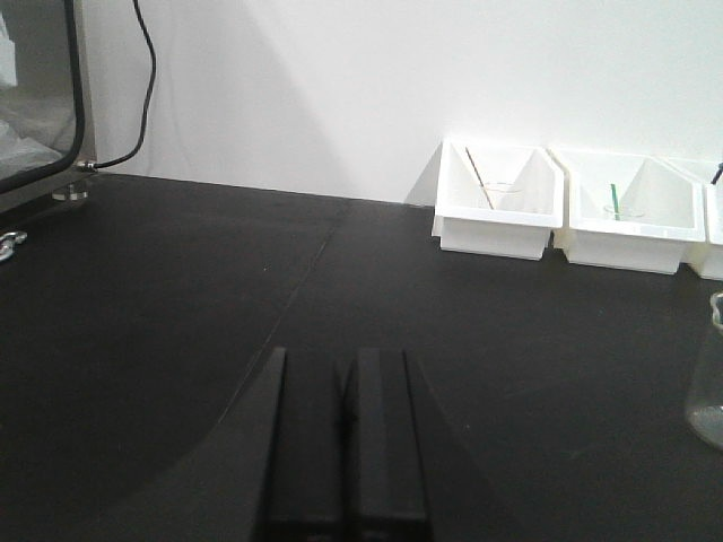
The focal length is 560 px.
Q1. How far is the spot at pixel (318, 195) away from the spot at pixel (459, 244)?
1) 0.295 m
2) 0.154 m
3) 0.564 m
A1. 1

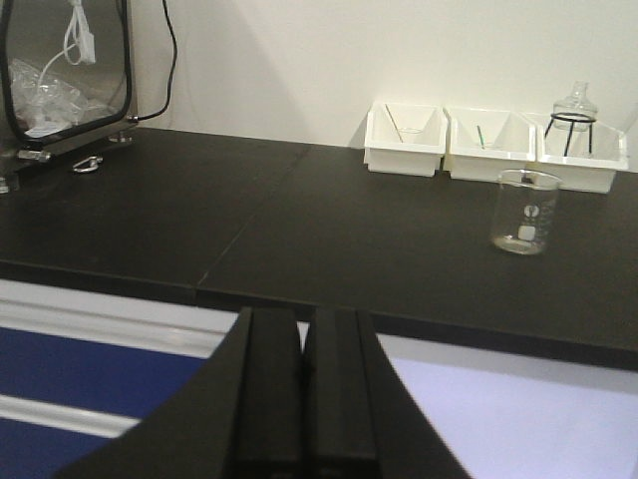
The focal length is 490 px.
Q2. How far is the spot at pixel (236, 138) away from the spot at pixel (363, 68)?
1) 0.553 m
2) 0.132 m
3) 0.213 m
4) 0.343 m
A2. 4

